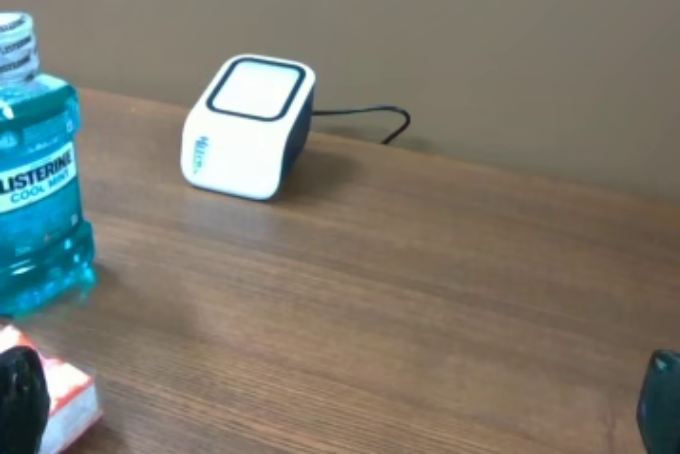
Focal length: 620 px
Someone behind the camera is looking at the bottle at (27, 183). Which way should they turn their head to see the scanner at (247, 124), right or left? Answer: right
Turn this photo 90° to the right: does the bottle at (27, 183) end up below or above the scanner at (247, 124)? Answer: above
